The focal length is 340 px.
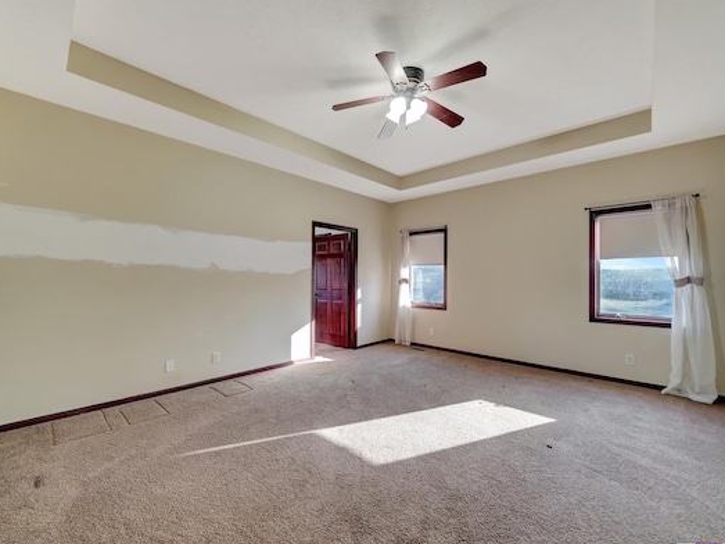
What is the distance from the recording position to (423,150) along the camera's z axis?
4531 millimetres

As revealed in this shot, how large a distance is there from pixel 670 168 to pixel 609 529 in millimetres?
3930

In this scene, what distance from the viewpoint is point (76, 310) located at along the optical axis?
9.17ft

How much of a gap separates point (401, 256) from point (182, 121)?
13.5 ft

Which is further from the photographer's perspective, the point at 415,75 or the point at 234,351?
the point at 234,351

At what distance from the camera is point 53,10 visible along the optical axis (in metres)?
1.82

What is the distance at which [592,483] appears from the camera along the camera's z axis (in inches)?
85.1

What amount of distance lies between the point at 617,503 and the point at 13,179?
4.72 meters

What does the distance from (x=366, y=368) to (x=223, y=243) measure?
8.14 feet

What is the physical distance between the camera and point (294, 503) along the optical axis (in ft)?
5.97

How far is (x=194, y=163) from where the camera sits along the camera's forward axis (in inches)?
143

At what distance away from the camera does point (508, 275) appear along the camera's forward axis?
5.11m

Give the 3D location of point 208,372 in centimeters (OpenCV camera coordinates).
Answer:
(-180, 116, 373)

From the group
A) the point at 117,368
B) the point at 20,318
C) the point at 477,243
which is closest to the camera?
the point at 20,318

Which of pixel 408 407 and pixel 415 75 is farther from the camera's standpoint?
pixel 408 407

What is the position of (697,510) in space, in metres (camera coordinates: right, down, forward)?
(1.78, 1.27, 1.95)

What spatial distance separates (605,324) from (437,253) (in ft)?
8.16

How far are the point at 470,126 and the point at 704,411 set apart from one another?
3547 mm

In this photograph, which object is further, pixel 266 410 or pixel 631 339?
pixel 631 339

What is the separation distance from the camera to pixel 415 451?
8.05ft

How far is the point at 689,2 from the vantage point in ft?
6.52

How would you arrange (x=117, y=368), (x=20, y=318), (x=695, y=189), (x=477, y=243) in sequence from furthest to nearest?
1. (x=477, y=243)
2. (x=695, y=189)
3. (x=117, y=368)
4. (x=20, y=318)

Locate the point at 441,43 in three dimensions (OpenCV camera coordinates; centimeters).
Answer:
(55, -163, 248)
